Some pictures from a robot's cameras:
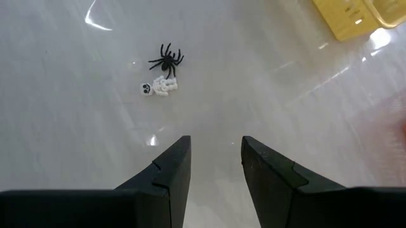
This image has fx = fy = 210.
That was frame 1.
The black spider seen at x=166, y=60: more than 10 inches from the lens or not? no
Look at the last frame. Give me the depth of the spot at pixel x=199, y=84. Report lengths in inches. 8.0 inches
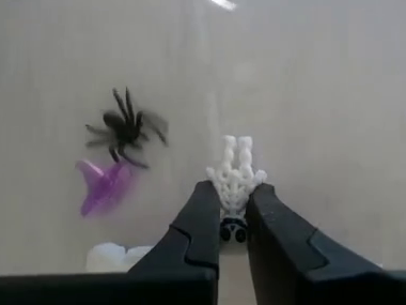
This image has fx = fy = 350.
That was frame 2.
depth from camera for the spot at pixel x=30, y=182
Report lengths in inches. 5.5 inches
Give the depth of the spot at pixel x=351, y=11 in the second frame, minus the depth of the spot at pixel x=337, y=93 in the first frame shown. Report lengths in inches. -3.4 inches
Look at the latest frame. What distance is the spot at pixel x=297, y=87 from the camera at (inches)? 4.9 inches
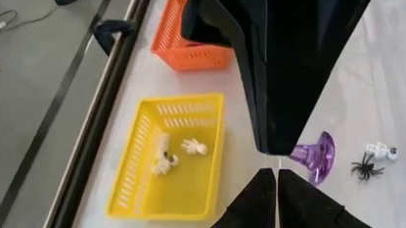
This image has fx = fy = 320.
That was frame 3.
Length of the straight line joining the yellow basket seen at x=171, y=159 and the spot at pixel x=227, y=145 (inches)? 2.9 inches
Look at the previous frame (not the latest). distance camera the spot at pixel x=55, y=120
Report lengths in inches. 5.6 inches
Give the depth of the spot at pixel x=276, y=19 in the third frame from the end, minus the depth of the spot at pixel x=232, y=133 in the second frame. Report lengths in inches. 3.6 inches
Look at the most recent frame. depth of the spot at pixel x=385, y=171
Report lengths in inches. 12.6 inches
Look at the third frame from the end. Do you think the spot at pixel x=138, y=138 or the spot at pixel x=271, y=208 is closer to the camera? the spot at pixel x=271, y=208
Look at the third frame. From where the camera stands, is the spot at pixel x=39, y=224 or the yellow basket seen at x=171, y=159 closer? the yellow basket seen at x=171, y=159
